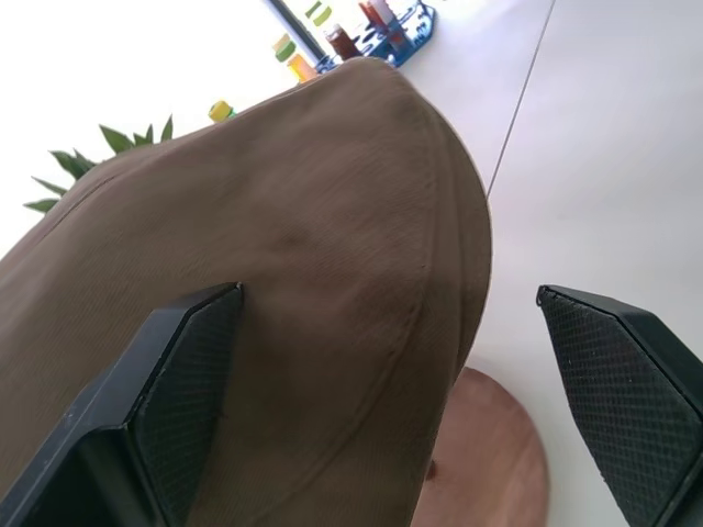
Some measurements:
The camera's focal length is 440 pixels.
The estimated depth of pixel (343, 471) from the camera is 3.5 inches.
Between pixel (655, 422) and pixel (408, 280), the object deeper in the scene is pixel (408, 280).
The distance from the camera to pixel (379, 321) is 3.8 inches.
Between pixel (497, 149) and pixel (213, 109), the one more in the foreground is pixel (497, 149).
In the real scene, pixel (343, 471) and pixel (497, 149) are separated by 14.9 inches, point to point.
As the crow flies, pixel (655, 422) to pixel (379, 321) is 2.0 inches.
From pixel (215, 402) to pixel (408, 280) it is 1.9 inches.
